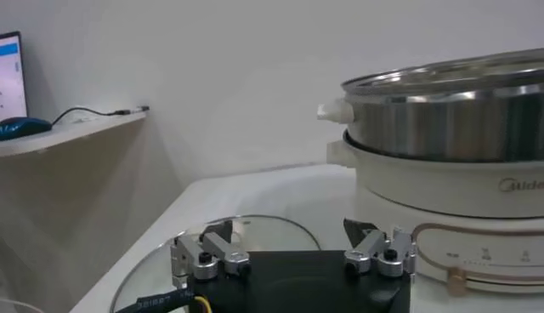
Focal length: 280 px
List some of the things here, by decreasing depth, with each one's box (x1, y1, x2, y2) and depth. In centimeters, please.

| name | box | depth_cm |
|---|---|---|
| blue computer mouse | [0, 117, 52, 141] | 53.2 |
| white electric cooking pot | [318, 49, 544, 218] | 23.1 |

